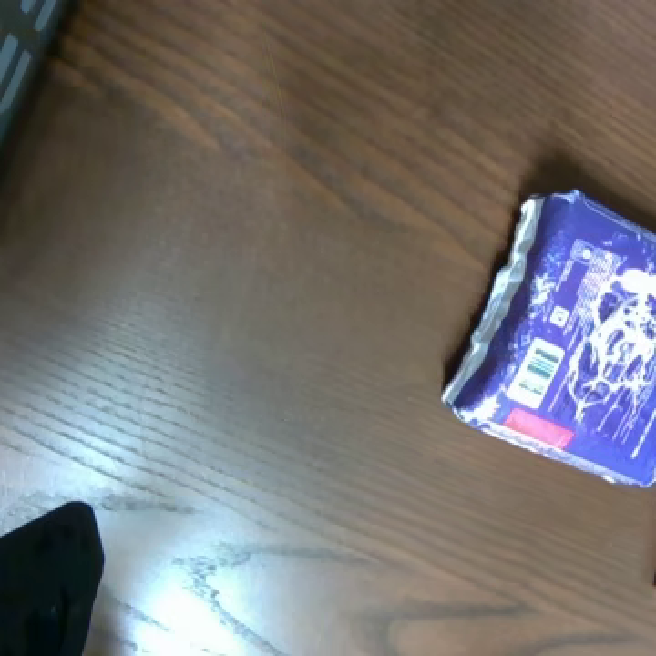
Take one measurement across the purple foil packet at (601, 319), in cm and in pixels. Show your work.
Real size ≈ 12.5 cm
Edge pixels: (541, 452), (643, 230)
Size in pixels = √((643 − 541)² + (452 − 230)²) = 244 px
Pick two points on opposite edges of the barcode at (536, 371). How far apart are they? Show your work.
Real size ≈ 3.3 cm
Edge pixels: (521, 402), (551, 343)
Size in pixels = √((551 − 521)² + (402 − 343)²) = 66 px
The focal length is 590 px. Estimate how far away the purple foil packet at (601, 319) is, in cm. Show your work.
Depth = focal length × real size / size in pixels = 590 × 12.5 / 244 = 30.2 cm
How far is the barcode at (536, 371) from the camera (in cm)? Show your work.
Depth = focal length × real size / size in pixels = 590 × 3.3 / 66 = 29.5 cm
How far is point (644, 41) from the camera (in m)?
0.346
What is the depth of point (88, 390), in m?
0.300
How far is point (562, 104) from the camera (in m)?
0.339
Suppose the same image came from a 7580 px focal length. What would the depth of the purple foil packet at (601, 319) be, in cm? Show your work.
Depth = focal length × real size / size in pixels = 7580 × 12.5 / 244 = 388.3 cm
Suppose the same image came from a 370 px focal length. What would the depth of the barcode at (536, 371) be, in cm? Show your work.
Depth = focal length × real size / size in pixels = 370 × 3.3 / 66 = 18.5 cm
